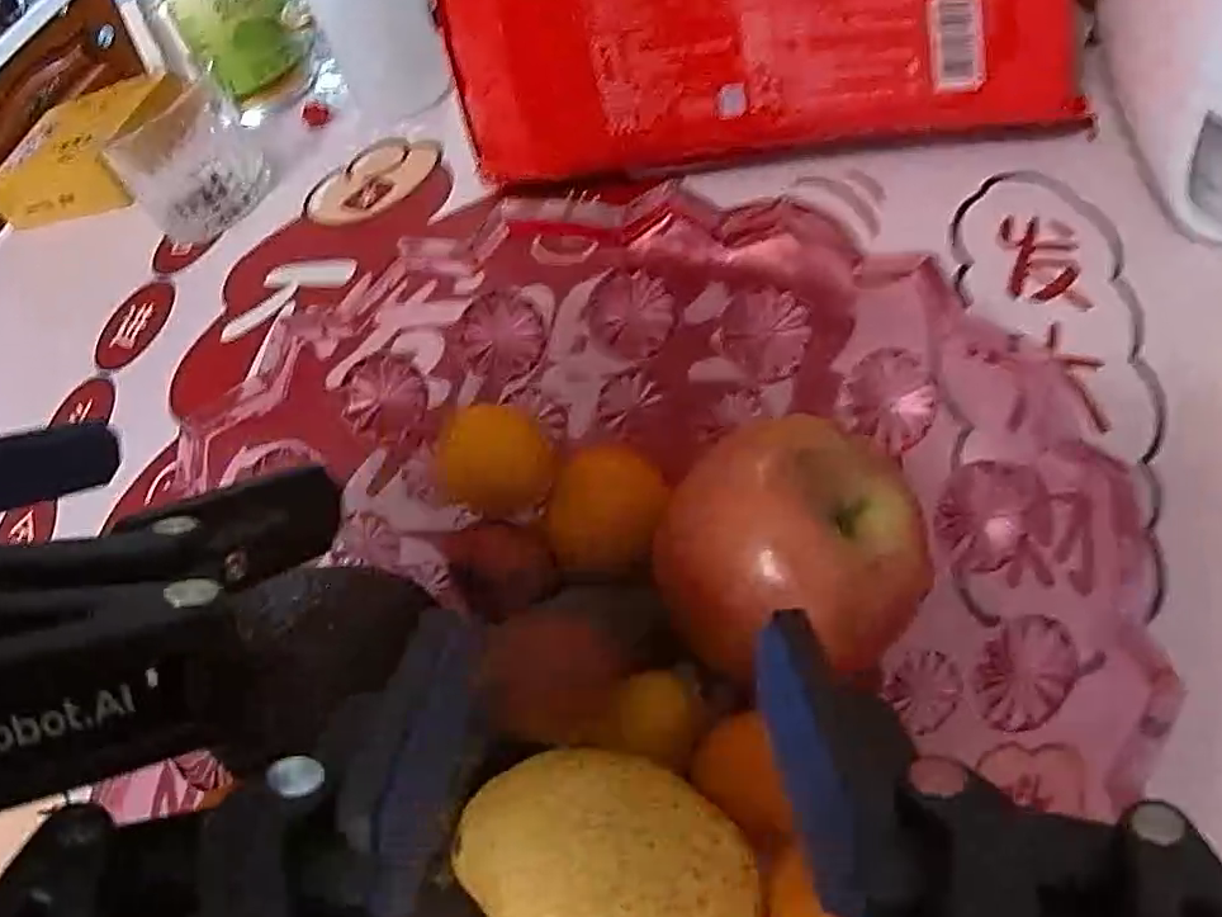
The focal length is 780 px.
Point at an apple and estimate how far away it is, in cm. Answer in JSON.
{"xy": [789, 513], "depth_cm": 16.9}
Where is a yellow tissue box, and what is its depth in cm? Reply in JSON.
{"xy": [56, 174], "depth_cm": 43.0}
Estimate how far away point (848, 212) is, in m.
0.308
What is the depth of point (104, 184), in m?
0.430
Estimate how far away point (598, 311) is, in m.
0.242
